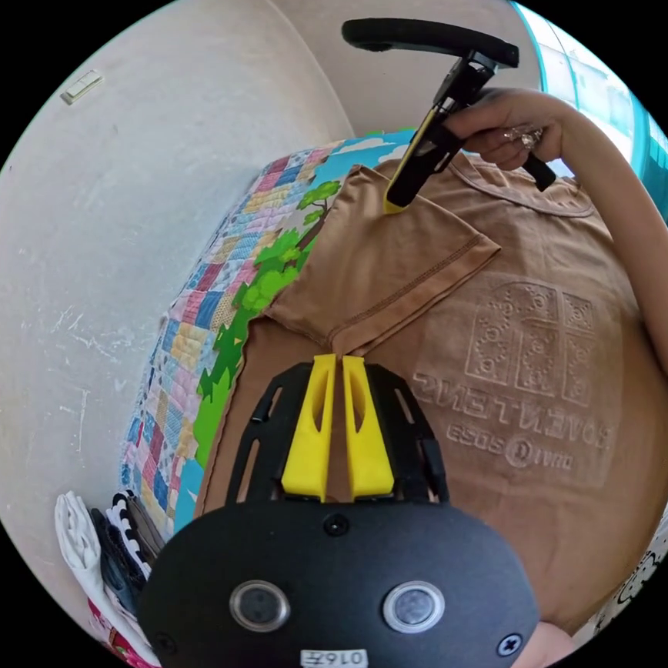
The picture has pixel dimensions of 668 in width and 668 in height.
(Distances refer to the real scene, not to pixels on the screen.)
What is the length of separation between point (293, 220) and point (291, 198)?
11.3 cm

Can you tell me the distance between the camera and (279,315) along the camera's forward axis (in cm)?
24.4

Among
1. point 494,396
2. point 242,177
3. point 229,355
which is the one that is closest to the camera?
point 494,396

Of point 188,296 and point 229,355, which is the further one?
point 188,296

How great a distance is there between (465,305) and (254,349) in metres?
0.24

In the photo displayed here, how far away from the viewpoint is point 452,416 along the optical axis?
0.15 m

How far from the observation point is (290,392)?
92mm

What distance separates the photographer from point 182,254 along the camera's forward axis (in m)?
0.47

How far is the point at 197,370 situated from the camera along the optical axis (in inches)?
12.62

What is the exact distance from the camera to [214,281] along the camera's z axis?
1.329ft

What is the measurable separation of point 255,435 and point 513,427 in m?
0.18

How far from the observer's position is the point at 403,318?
19.2 cm

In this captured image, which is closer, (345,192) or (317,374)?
(317,374)

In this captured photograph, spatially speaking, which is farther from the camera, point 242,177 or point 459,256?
point 242,177

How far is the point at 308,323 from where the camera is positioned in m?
0.23

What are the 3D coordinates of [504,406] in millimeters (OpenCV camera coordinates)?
(136, 55, 133)

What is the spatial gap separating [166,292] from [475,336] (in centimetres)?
64.2

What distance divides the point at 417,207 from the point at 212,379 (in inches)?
14.31

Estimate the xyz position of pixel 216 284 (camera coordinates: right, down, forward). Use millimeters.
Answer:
(-234, -102, 394)

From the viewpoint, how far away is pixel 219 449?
230 mm

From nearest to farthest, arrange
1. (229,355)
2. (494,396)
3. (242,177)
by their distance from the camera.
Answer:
(494,396) < (229,355) < (242,177)

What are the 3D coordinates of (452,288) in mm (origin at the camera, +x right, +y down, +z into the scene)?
(110, -44, 181)

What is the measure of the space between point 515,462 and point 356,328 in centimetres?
18.3
